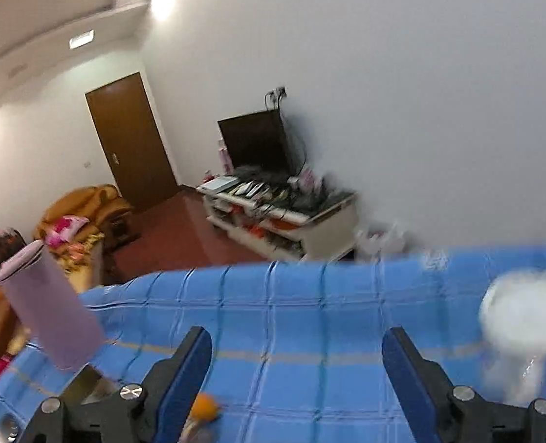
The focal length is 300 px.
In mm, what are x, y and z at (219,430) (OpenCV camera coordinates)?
(-65, 232, 274)

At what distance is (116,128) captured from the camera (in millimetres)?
3795

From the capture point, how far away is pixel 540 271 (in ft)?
0.864

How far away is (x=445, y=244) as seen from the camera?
1272 mm

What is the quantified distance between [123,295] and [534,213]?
1.336 meters

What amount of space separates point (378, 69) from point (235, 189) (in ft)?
4.474

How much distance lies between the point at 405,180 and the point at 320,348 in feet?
3.903

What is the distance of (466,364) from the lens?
0.254 meters

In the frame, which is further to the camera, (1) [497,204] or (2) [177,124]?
(2) [177,124]

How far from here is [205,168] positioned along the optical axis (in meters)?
3.317

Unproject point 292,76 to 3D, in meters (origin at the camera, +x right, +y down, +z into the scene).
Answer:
(0.098, -0.852, 1.617)

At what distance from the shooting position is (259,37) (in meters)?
1.660

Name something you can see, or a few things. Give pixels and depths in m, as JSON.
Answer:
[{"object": "white mug", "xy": [523, 325], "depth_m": 0.181}]

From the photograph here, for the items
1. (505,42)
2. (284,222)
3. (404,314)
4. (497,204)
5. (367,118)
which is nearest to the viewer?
(404,314)

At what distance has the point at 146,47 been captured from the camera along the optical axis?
3.318 m

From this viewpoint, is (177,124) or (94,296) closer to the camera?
(94,296)

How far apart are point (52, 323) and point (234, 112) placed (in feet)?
7.097

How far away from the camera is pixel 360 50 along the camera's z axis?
1182 millimetres
